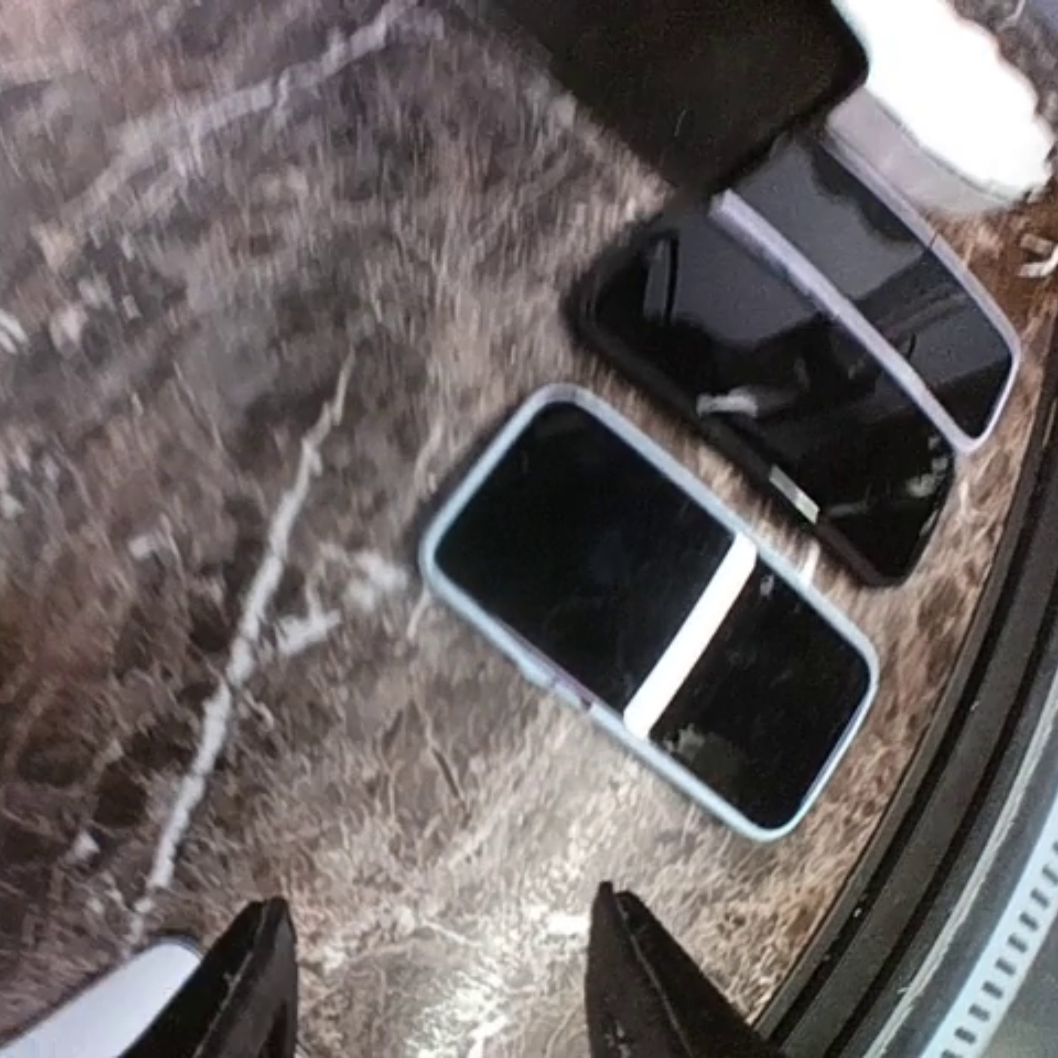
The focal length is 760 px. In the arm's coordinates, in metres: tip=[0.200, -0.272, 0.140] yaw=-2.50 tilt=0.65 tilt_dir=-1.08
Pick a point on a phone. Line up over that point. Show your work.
Phone: at (578, 545)
Where the gripper would land: (394, 809)
Offset right in the image ≈ 0.054 m
Offset up in the image ≈ 0.076 m
Image right, in the arm's axes = (cos(yaw), sin(yaw)) = (cos(-2.50), sin(-2.50)) = (-0.801, -0.598)
Image up, in the arm's axes = (-sin(yaw), cos(yaw)) = (0.598, -0.801)
Move = offset right · image right + offset up · image up = 0.054 · (-0.801, -0.598) + 0.076 · (0.598, -0.801) = (0.002, -0.093) m
Target = tip + move = (0.200, -0.272) + (0.002, -0.093) = (0.202, -0.365) m
Length of the move = √(0.002² + (-0.093)²) = 0.093 m
Lined up to begin with (within 0.02 m)? 0.093 ≥ 0.02, so no
